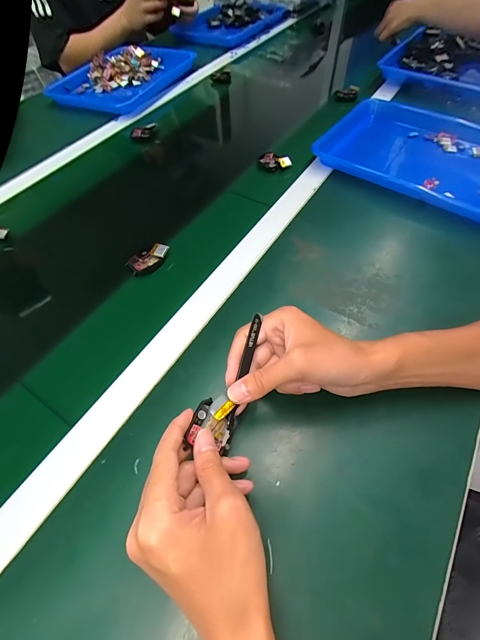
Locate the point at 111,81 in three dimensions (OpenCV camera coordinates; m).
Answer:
(-0.310, -0.577, 0.763)

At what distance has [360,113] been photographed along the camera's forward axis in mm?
610

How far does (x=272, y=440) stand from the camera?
305 millimetres

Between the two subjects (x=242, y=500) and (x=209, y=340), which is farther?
(x=209, y=340)

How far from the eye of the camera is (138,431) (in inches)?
12.31

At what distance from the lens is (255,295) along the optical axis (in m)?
0.401

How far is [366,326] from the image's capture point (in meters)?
0.374

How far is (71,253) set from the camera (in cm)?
141.9

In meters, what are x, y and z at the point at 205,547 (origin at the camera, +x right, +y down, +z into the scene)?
(-0.021, 0.137, 0.190)

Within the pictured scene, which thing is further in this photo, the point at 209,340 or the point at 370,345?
the point at 209,340

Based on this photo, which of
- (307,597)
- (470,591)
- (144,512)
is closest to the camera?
(144,512)

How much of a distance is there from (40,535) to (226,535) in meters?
0.187

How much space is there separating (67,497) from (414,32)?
43.12 inches

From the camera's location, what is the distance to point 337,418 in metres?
0.315

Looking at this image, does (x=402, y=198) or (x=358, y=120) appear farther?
(x=358, y=120)

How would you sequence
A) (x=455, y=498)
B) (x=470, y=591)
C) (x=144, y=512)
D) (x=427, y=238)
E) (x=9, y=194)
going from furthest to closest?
1. (x=9, y=194)
2. (x=427, y=238)
3. (x=470, y=591)
4. (x=455, y=498)
5. (x=144, y=512)

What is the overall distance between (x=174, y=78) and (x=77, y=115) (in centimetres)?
29.8

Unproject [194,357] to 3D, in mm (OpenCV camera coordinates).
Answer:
(-51, 42, 357)

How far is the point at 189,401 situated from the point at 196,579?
0.164 metres

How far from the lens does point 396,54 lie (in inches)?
29.84

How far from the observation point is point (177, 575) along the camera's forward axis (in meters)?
0.184

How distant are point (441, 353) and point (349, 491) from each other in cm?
14.9

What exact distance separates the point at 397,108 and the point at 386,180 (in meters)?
0.238
